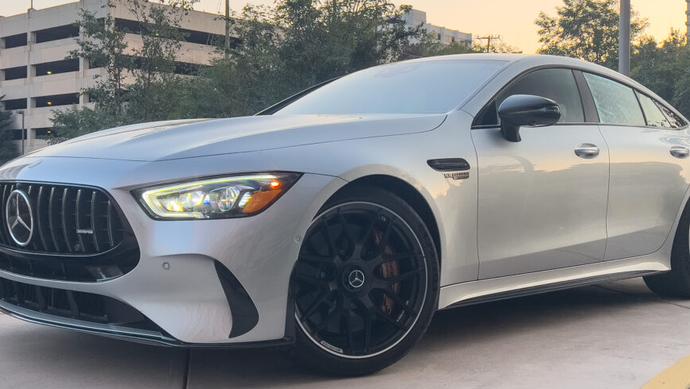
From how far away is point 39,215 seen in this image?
3.76 metres

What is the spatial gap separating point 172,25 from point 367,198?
19037 mm

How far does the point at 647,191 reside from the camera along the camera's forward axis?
535 centimetres

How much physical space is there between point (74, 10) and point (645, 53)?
49243 millimetres

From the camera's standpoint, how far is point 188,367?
4088 millimetres

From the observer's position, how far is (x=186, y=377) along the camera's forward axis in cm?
390

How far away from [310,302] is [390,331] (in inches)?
17.2

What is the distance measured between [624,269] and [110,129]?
303cm

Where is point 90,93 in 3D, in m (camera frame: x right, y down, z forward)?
(-5.83, -2.32, 20.76)

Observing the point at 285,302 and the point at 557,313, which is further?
the point at 557,313

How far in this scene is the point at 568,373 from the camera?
3.90 metres

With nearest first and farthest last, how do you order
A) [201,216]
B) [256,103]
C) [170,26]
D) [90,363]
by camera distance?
[201,216] < [90,363] < [170,26] < [256,103]

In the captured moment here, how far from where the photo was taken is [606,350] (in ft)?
14.3

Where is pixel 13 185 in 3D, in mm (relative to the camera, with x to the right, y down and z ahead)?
(-1453, -39, 3970)

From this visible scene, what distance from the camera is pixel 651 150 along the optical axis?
17.9 ft

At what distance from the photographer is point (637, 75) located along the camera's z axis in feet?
208

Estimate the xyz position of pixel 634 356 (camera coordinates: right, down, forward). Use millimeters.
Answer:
(1377, 772, 4209)

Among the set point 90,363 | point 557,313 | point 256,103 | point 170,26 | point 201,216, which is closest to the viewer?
point 201,216

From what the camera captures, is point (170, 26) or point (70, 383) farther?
point (170, 26)

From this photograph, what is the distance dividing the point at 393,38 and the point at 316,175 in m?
26.4

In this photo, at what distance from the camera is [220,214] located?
3435 millimetres

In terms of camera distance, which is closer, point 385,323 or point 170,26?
point 385,323

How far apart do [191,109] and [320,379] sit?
26.9m
